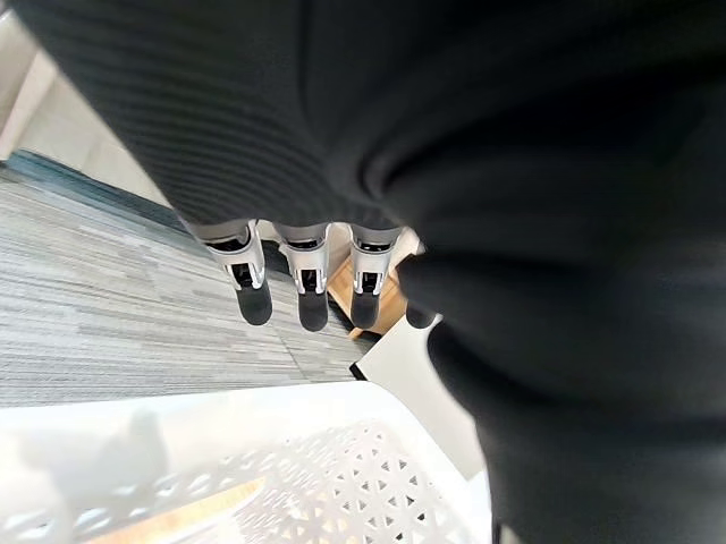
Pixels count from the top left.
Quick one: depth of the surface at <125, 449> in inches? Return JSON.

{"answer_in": 5.3}

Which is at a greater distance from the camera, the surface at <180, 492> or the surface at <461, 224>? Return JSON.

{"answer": "surface at <180, 492>"}

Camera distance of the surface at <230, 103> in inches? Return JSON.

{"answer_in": 2.4}

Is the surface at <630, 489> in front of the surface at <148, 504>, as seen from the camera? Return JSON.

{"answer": true}

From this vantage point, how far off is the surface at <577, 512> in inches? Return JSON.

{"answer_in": 2.9}

